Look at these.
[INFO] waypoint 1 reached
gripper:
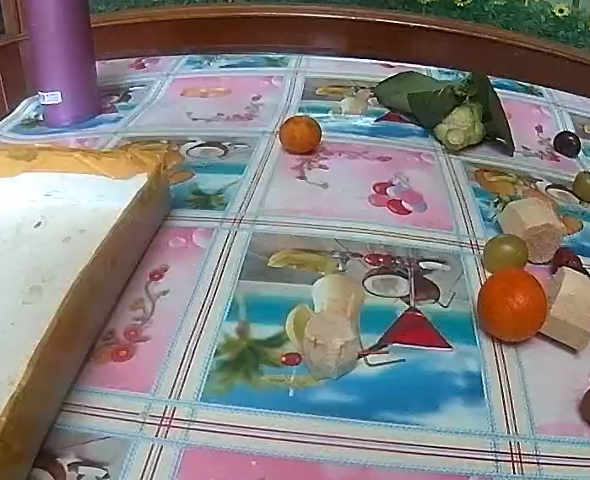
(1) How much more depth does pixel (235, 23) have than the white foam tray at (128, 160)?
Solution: 90.6 cm
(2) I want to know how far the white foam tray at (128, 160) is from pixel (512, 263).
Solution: 23.4 cm
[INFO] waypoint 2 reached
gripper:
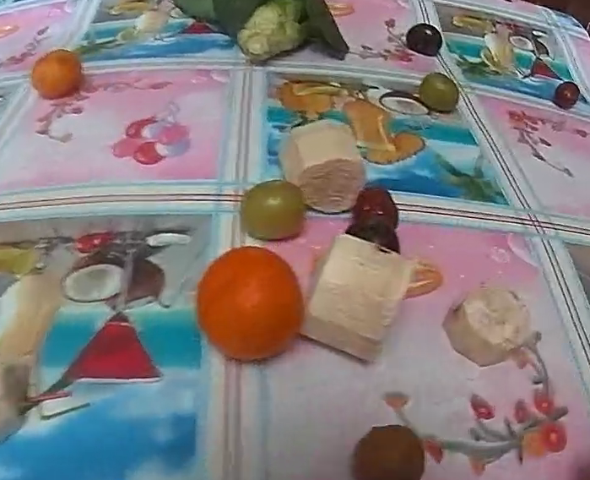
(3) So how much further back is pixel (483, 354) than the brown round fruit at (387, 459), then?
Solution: 4.4 cm
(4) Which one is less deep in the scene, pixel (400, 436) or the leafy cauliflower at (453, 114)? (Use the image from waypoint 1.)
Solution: pixel (400, 436)
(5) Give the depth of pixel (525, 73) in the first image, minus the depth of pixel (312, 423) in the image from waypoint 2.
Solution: 103.7 cm
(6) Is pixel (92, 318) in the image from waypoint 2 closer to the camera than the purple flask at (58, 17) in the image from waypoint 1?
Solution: yes
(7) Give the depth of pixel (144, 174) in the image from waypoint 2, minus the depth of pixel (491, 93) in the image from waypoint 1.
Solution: -17.8 cm
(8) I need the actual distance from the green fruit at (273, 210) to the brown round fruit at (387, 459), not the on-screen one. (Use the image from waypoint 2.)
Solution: 10.4 cm
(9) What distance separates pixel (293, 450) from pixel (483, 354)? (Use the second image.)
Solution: 7.6 cm
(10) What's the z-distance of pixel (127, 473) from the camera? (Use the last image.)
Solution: 13.6 cm
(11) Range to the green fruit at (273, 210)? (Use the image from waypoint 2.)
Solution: 19.8 cm
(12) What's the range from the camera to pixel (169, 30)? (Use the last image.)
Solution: 37.7 cm
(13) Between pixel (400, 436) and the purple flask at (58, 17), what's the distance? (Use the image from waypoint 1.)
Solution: 46.1 cm
